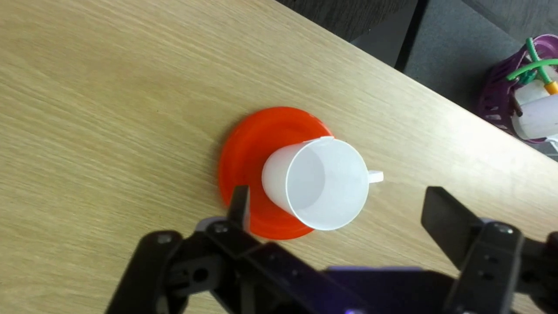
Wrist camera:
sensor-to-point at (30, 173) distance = 264 mm
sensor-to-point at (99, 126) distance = 282 mm
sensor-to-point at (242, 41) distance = 323 mm
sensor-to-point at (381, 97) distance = 372 mm
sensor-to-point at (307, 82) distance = 344 mm
